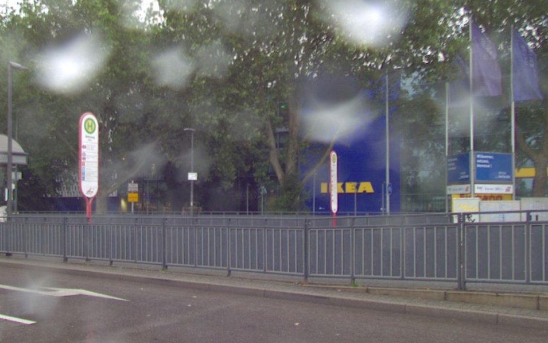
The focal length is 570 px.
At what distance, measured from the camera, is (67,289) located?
37.3 ft

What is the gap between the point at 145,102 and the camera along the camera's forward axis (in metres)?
45.9

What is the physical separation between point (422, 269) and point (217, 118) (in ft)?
79.9

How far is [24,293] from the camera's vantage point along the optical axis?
39.7 ft

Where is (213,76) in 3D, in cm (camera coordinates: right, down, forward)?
(-329, -500, 3093)

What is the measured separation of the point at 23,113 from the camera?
41.3 meters

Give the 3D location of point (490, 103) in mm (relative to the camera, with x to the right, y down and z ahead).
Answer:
(12928, -3960, 38075)

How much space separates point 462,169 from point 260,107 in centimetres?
1107

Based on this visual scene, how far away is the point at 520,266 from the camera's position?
24.2ft

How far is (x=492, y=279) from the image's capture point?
7.55m

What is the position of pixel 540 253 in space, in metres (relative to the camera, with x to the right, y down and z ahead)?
(3.02, 0.93, 7.29)

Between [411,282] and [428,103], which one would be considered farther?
[428,103]

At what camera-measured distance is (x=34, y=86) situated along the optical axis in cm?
3920

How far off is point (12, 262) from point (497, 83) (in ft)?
86.2

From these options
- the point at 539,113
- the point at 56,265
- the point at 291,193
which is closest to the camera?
the point at 56,265

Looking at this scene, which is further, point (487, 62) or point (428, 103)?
point (428, 103)

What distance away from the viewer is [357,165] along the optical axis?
61513 mm

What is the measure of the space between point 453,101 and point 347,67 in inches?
347

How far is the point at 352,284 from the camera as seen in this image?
8.40m

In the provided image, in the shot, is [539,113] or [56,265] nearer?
[56,265]

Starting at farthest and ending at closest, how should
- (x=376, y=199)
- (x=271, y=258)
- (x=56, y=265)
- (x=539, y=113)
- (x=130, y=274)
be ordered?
(x=376, y=199) > (x=539, y=113) > (x=56, y=265) > (x=130, y=274) > (x=271, y=258)

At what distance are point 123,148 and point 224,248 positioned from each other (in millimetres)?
34295

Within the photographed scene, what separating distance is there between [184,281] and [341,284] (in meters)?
2.46
